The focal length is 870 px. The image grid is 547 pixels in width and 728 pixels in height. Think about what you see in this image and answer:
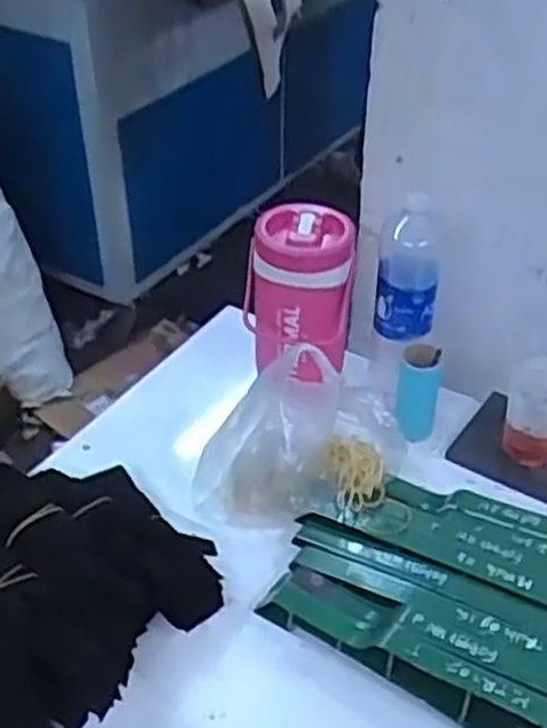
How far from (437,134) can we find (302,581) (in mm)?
657

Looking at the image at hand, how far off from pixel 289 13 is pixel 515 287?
1.291 m

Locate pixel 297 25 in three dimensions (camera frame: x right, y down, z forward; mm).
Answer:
(64, -872, 2358)

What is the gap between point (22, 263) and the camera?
227.8 centimetres

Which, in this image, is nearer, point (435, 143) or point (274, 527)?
point (274, 527)

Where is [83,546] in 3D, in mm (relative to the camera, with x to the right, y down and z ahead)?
(-200, 192, 910)

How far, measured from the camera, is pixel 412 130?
1.255m

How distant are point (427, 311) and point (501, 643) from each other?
0.474 meters

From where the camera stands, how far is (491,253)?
129.4 cm

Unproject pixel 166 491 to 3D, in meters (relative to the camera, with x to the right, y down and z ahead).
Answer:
(-0.142, 0.170, 1.156)

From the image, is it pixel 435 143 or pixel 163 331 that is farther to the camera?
pixel 163 331

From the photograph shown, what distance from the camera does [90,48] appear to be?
214.9cm

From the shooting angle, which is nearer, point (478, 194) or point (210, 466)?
point (210, 466)

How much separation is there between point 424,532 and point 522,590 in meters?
0.131

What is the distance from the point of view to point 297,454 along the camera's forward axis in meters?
1.020

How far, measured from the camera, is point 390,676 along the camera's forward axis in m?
0.890

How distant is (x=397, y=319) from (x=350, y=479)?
10.01 inches

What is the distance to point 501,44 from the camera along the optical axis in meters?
1.107

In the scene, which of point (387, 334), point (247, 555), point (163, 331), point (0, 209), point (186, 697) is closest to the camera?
point (186, 697)

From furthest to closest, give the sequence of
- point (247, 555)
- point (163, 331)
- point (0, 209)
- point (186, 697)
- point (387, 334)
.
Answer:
point (163, 331), point (0, 209), point (387, 334), point (247, 555), point (186, 697)

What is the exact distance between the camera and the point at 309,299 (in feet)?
3.861

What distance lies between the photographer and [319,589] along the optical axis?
97.3 cm

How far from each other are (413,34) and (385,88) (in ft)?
0.256
